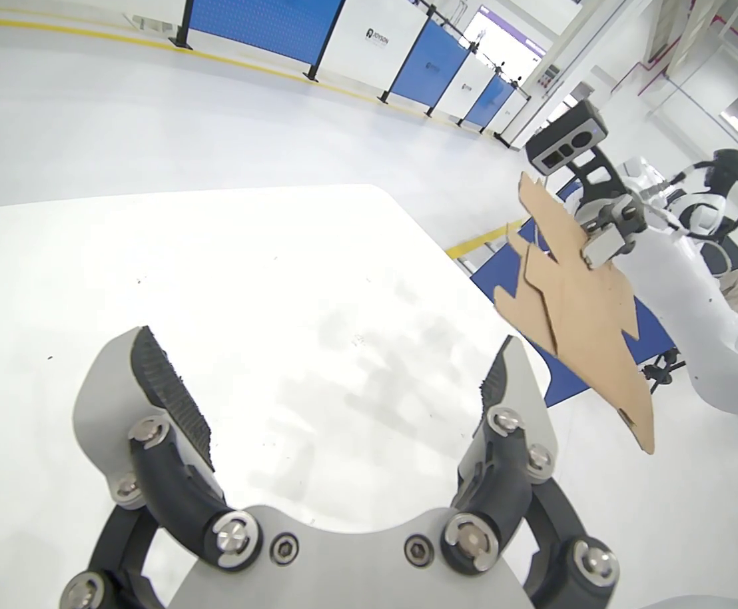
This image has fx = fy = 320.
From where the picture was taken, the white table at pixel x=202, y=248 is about 0.40 m away.
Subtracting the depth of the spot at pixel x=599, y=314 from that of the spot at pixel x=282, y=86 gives 2.68 m.
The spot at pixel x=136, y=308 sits 0.30 m from the camera.
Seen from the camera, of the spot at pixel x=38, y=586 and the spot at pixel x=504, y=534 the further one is the spot at pixel x=38, y=586.
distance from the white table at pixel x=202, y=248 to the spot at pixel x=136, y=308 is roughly 0.12 m
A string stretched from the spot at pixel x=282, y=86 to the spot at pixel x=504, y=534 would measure 3.62 m.
